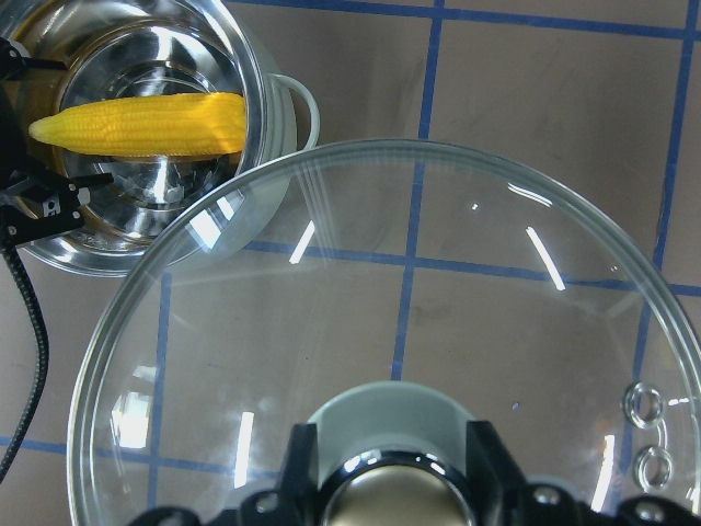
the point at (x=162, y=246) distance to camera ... 8 in
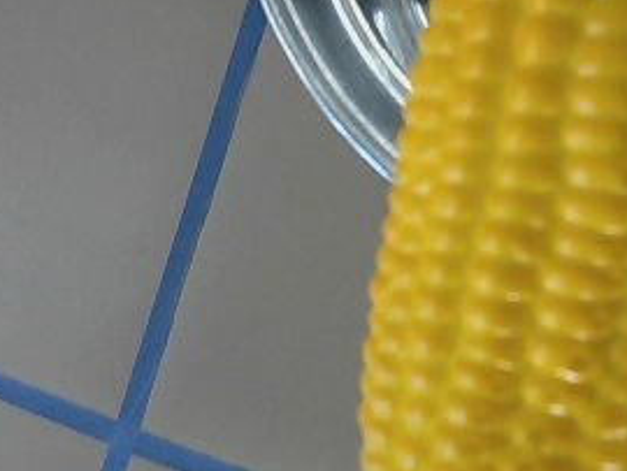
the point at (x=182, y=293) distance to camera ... 16 in
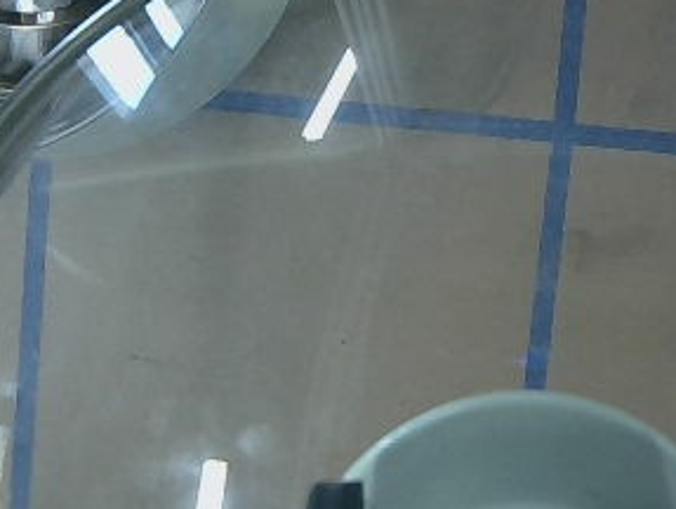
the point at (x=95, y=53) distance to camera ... 8 in
